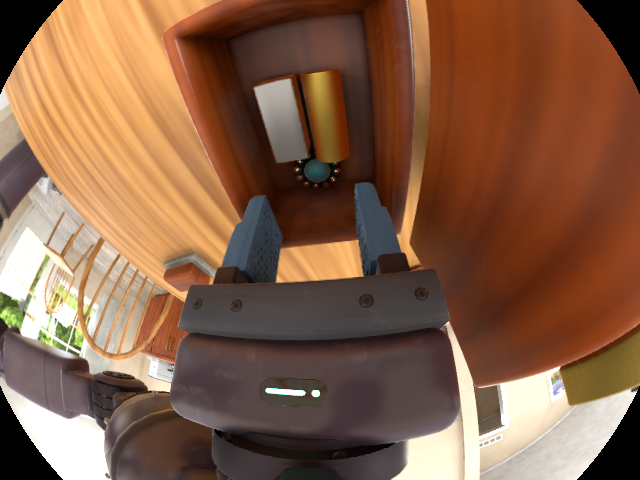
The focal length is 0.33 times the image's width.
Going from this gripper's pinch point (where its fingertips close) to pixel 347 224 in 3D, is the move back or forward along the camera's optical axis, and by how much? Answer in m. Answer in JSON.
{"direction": "forward", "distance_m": 0.023}

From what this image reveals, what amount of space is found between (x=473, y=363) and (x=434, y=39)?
0.14 m

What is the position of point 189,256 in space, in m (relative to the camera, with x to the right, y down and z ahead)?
(-0.193, 0.024, 0.273)

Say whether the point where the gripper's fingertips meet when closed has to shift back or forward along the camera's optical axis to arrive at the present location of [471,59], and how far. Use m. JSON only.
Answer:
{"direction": "back", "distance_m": 0.094}

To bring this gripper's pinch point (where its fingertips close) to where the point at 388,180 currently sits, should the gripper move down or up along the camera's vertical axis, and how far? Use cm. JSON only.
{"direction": "up", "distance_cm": 2.3}

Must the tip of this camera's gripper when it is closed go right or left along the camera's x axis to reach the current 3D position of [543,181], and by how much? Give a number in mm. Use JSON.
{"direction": "right", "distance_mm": 61}

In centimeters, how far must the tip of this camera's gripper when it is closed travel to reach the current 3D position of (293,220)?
3.9

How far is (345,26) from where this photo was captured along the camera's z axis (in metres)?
0.09

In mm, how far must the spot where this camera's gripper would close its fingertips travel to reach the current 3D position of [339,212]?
38

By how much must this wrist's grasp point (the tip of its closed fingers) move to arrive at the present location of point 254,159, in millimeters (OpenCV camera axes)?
(-46, -44, 18)

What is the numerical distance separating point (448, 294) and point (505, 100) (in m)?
0.09

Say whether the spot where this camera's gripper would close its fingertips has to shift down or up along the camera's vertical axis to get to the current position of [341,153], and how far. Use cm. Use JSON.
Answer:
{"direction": "up", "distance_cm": 3.9}

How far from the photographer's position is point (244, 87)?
0.398 ft

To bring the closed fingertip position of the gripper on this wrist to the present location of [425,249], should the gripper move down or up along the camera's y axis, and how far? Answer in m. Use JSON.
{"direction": "down", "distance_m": 0.023}

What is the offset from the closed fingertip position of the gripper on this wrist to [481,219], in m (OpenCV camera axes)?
(0.063, 0.009, -0.068)

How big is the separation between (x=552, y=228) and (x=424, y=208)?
76 millimetres

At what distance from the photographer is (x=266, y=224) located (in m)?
0.12

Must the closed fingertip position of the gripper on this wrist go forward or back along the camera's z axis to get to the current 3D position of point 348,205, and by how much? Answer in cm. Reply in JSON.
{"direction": "forward", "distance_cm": 3.7}

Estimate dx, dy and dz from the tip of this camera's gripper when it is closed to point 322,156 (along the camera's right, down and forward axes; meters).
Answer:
(0.005, -0.038, 0.002)

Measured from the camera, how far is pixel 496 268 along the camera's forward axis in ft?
0.19
